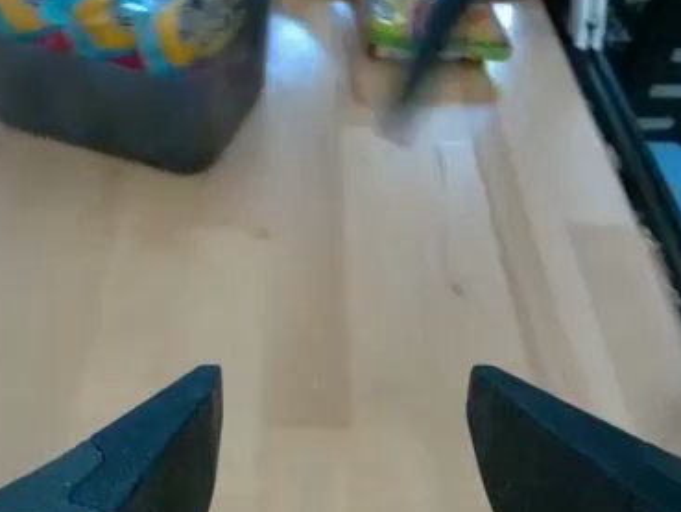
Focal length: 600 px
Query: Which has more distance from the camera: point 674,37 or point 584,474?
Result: Point 674,37, I'd say.
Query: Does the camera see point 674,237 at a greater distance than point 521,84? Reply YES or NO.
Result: NO
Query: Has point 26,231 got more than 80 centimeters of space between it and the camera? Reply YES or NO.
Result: NO
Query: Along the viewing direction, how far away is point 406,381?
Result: Its depth is about 32.2 centimeters.
